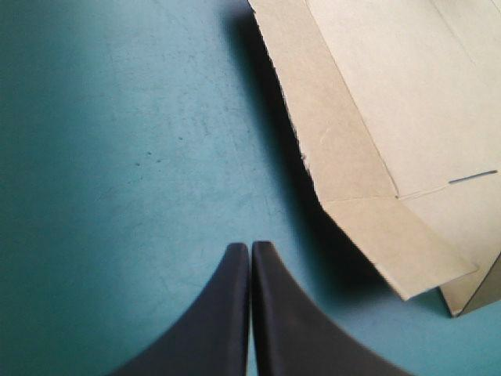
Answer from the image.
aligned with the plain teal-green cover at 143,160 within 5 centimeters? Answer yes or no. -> No.
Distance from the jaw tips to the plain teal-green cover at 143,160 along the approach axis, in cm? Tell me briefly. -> 20.2 centimeters more.
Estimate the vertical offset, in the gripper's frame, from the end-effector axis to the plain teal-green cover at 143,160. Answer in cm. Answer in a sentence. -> Shift 3.5 centimeters down.
